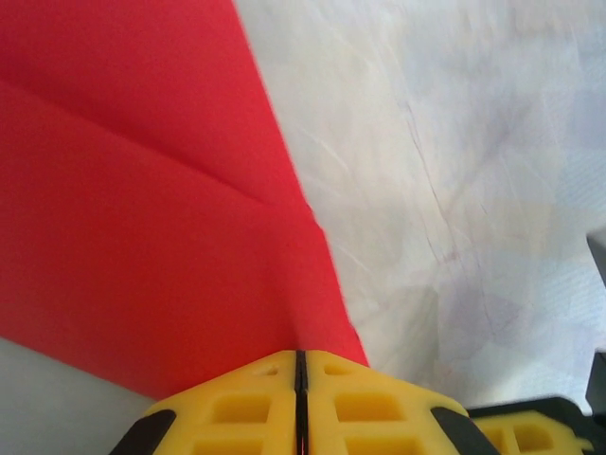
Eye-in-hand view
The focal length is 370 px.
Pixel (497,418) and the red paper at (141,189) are 13.7 cm apart.
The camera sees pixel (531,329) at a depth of 19.0 cm.
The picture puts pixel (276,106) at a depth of 7.8 cm.
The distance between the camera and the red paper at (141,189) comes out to 6.5 cm.
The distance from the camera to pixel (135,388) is 7.1 cm.
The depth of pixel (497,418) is 12.8 cm.
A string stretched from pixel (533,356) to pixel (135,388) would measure 20.9 cm.
